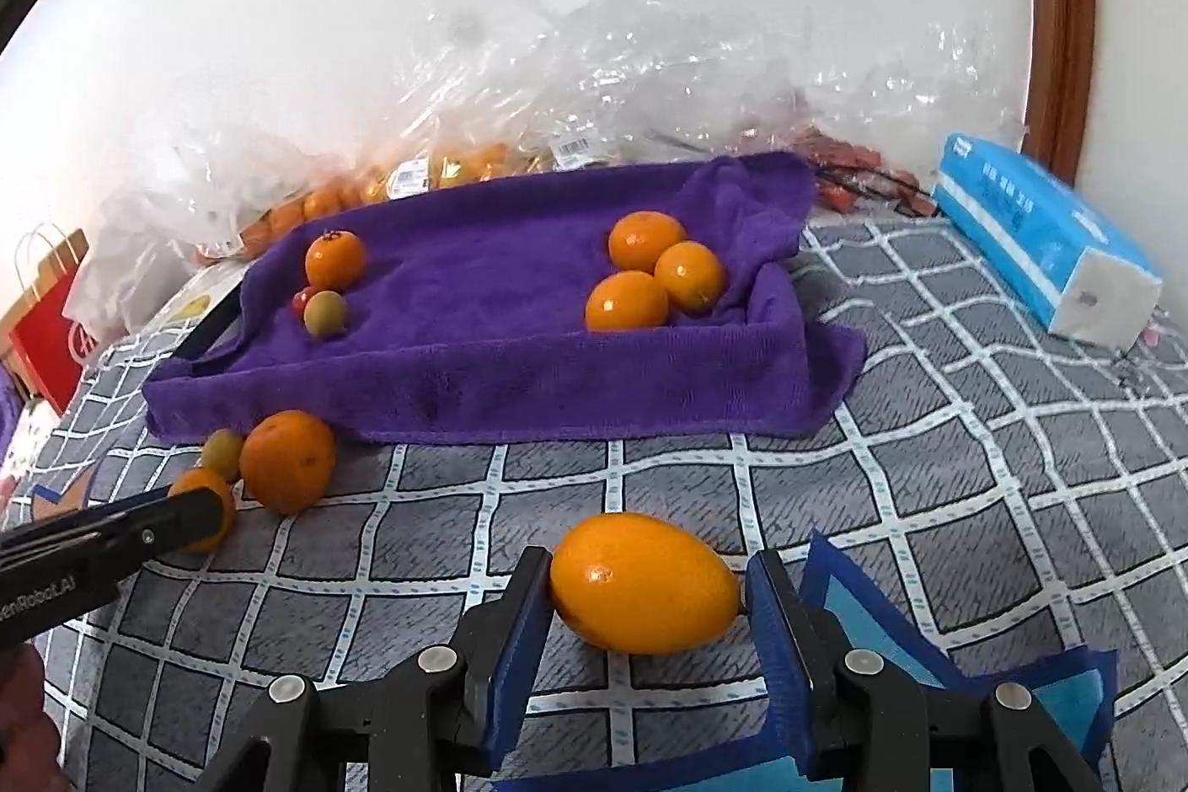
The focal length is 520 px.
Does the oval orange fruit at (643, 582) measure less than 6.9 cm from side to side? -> Yes
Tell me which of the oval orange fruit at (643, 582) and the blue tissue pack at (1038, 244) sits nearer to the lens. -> oval orange fruit
